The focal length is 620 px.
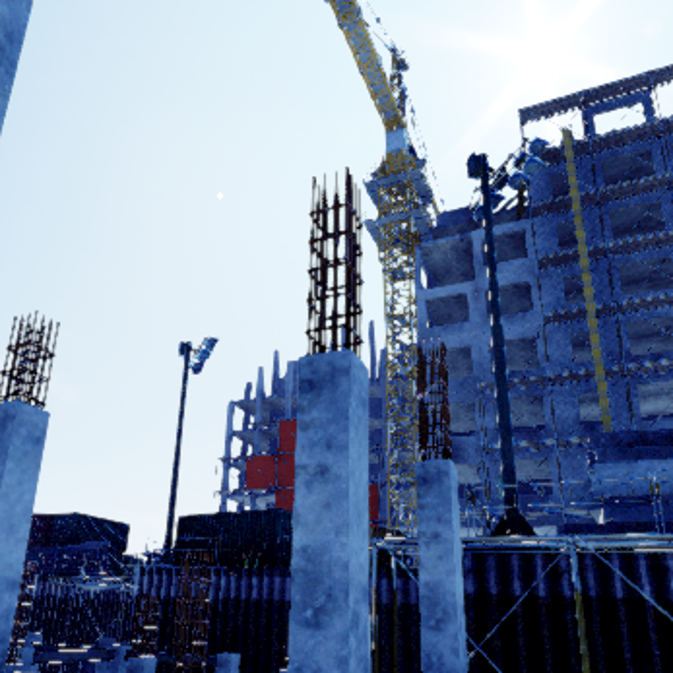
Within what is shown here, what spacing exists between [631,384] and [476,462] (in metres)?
9.85

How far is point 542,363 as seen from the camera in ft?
132

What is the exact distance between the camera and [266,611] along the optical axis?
23.6 meters

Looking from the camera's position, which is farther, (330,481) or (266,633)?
(266,633)

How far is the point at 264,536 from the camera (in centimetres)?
2615

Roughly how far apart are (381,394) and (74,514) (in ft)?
117

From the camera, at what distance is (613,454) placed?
58.0 ft

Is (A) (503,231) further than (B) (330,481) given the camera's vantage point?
Yes

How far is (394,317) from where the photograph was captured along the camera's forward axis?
2298 inches

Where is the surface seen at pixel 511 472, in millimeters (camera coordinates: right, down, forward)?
(4244, 3446, 15505)

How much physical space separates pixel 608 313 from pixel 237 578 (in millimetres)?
27695

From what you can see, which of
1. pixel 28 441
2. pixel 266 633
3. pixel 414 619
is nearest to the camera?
pixel 28 441

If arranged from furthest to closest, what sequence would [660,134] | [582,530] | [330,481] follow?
[660,134] → [582,530] → [330,481]

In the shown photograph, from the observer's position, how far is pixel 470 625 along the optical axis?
44.9ft

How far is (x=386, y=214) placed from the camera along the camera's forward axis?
208ft

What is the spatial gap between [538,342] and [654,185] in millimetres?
11874

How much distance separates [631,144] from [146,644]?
4218 centimetres

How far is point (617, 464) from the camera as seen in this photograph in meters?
17.1

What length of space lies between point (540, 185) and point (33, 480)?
141ft

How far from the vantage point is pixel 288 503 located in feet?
217

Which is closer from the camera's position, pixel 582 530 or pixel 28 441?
pixel 28 441

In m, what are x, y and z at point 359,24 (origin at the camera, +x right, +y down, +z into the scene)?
(1.68, -26.91, 57.94)

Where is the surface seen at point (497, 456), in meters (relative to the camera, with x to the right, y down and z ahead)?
(9.30, 7.28, 36.90)
